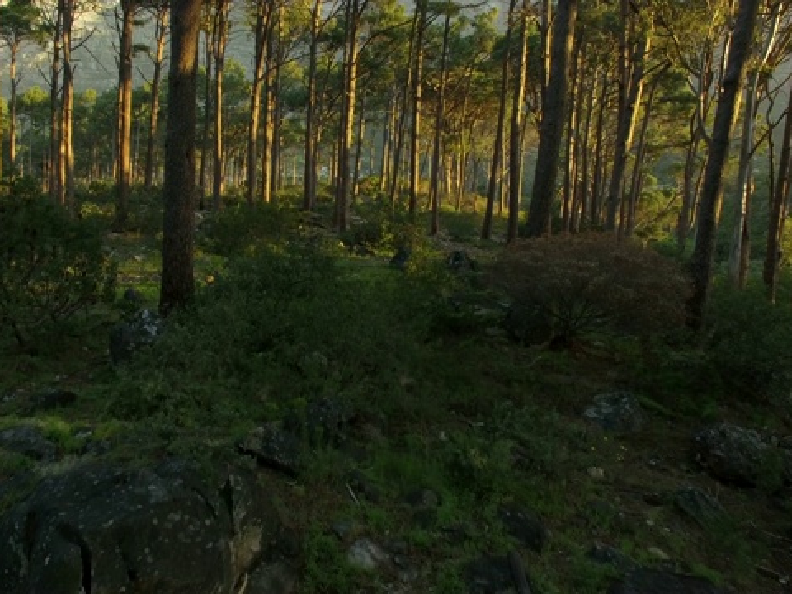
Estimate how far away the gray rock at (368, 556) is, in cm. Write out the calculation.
Endpoints: (346, 555), (389, 555)
Actual span ≈ 33.0 cm
Span in the image = 389 − 346 = 43 px
Focal length ≈ 610 px
Depth = focal length × actual span ÷ span in the image = 610 × 33.0 ÷ 43 = 468.1 cm
